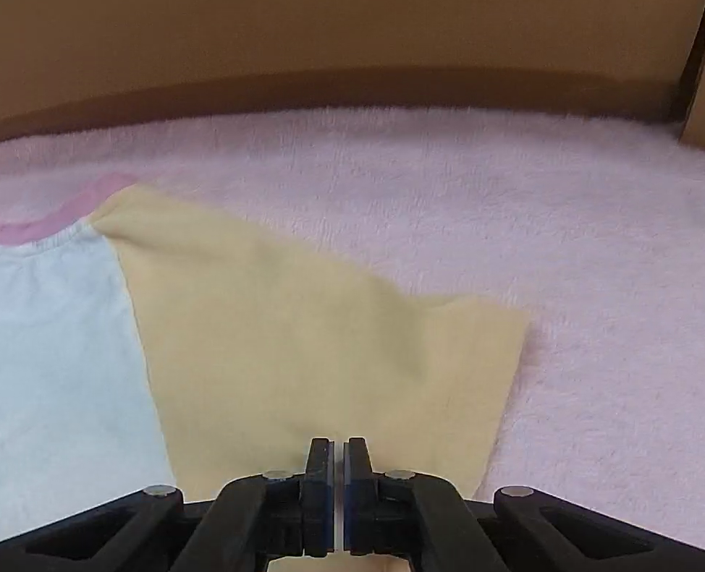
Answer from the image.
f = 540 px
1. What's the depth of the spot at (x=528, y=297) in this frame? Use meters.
0.20 m
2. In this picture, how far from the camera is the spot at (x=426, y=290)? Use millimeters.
213 mm
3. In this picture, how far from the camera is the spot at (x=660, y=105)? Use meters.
0.24 m
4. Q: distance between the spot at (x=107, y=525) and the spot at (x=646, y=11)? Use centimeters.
27 cm
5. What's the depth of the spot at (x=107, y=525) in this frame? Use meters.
0.07 m
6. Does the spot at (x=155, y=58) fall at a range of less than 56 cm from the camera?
yes
